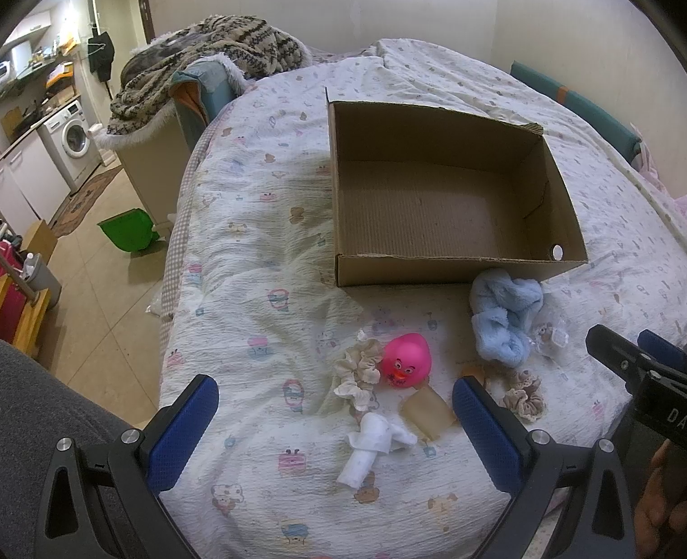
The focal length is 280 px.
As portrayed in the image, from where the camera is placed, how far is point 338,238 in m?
0.21

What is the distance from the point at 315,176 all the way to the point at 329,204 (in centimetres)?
7.0

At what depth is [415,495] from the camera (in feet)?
0.52

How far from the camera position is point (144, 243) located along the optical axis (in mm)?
949

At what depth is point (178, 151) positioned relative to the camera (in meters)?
0.62

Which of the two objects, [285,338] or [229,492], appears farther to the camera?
[285,338]

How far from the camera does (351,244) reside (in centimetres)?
32.0

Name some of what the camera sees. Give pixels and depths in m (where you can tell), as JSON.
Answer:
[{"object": "cream scrunchie", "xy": [357, 372], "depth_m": 0.220}, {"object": "washing machine", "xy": [76, 139]}, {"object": "pink rubber duck", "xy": [405, 361], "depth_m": 0.211}, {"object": "rolled white cloth", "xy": [373, 444], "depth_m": 0.175}, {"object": "patterned blanket", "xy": [204, 51]}, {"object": "green bin", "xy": [130, 230], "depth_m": 0.866}]

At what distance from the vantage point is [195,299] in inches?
11.12

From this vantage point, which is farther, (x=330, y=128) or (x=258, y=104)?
(x=258, y=104)

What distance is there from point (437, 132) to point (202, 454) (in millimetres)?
417

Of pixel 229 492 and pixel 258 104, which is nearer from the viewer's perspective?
pixel 229 492

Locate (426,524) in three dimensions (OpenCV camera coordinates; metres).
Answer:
(0.063, 0.176, 0.137)

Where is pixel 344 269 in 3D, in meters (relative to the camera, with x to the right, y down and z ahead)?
(0.001, -0.008, 0.238)

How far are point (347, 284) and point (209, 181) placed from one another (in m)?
0.26

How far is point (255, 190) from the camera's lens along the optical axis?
374mm

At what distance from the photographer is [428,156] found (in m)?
0.34

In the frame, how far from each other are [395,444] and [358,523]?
7.2 cm
